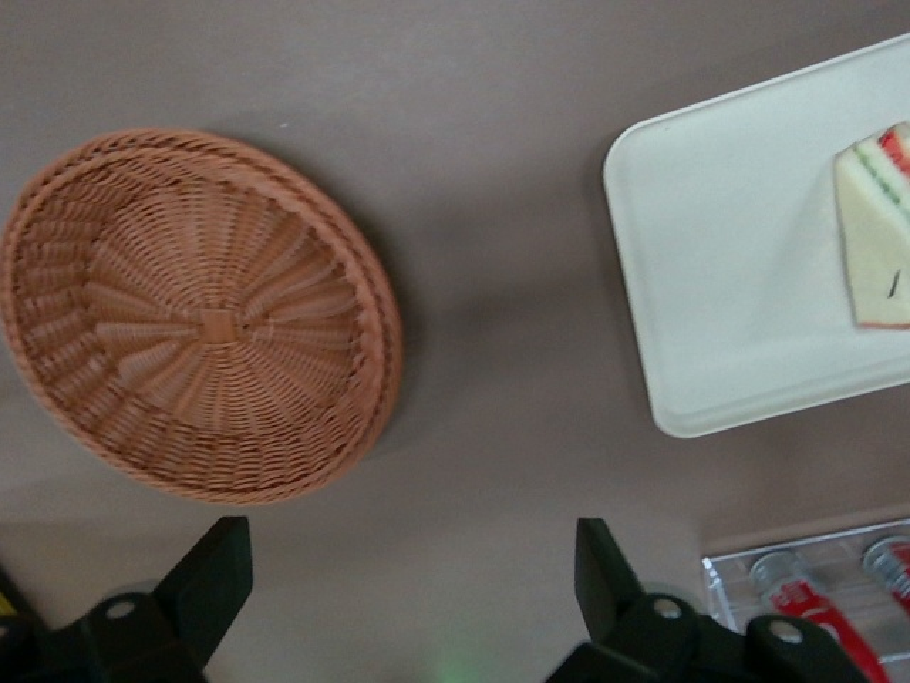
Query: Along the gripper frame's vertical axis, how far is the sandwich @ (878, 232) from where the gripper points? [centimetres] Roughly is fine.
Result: Move the gripper 10cm up.
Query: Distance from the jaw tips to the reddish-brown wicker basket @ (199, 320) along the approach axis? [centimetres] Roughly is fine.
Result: Still 28cm.
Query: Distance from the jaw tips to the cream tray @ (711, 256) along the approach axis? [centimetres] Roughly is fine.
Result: Still 27cm.
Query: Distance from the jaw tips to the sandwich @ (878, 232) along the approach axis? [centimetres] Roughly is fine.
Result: Still 26cm.
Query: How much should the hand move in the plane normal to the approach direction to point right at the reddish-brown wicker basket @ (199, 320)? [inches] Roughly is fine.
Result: Move the gripper 8in left and 1in up.
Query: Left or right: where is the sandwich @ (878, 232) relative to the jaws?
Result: Right, no doubt.
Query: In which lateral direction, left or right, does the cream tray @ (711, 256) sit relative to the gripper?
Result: My answer: right.
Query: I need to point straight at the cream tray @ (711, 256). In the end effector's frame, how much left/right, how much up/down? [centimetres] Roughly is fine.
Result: Shift 21cm right and 8cm up.
